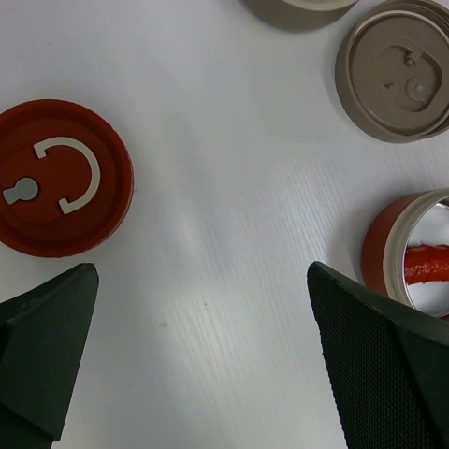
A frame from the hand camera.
Operator: sideways offset the red lid at (51, 172) vs gripper
Measure in mm.
Robot: 106 millimeters left
Operator: Which of the sausage and the grey inner lid at (404, 69) sits nearer to my fingertips?
Robot: The sausage
Operator: Quick check: fingertips to the red lid at (51, 172), along the approach axis, how far (mm)?
Robot: Roughly 115 millimeters
